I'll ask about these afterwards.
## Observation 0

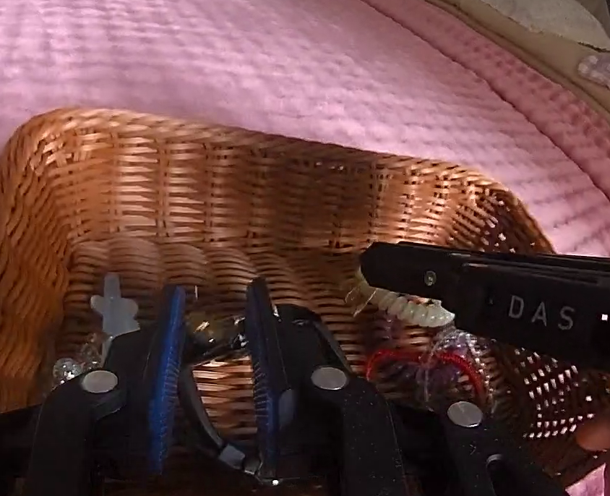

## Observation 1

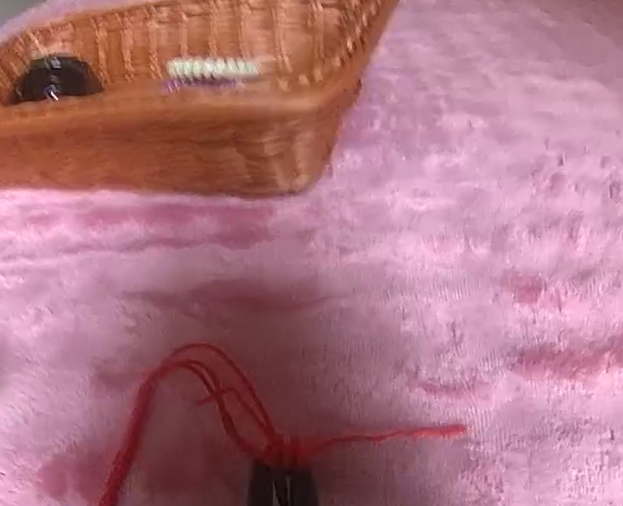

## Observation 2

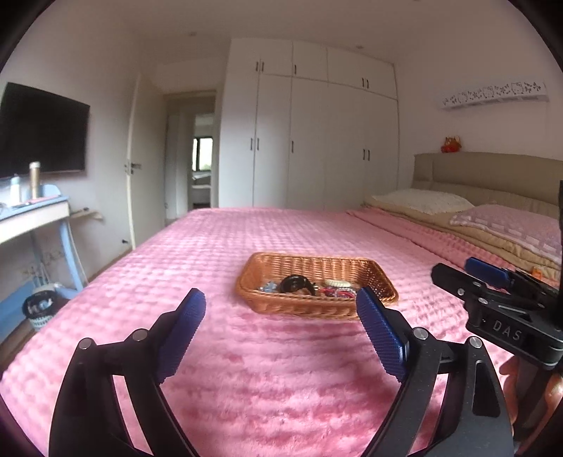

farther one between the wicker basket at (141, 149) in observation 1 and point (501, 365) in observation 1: wicker basket at (141, 149) in observation 1
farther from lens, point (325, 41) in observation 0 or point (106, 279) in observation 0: point (325, 41) in observation 0
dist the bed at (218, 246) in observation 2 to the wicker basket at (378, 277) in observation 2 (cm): 51
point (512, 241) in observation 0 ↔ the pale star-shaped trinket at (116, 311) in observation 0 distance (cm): 23
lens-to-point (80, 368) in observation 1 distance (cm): 17
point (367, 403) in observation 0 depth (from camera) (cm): 8
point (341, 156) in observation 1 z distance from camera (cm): 26
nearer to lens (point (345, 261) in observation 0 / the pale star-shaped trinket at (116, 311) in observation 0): pale star-shaped trinket at (116, 311) in observation 0
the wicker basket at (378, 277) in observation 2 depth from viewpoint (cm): 42
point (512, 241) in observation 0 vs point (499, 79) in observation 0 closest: point (512, 241) in observation 0
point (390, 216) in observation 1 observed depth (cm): 22
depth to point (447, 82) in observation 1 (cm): 33
